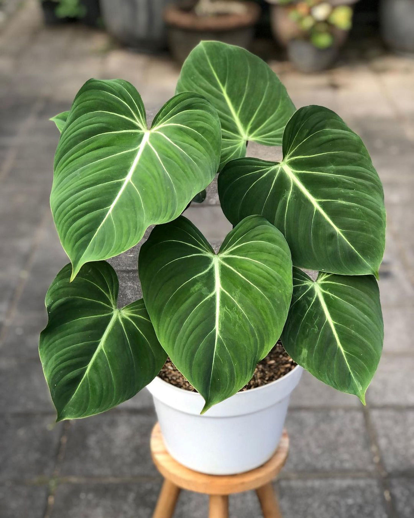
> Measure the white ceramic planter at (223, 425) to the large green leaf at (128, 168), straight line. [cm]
Best guess: 39.8 cm.
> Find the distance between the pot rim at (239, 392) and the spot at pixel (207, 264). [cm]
19.0 cm
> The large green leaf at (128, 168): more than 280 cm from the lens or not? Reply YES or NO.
NO
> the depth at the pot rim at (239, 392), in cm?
The depth is 122.7 cm.
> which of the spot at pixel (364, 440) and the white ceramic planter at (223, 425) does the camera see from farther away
The spot at pixel (364, 440) is farther.
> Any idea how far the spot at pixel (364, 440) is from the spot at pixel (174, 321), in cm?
They're about 90.9 cm apart.
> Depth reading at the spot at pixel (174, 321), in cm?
The camera is 112.1 cm from the spot at pixel (174, 321).
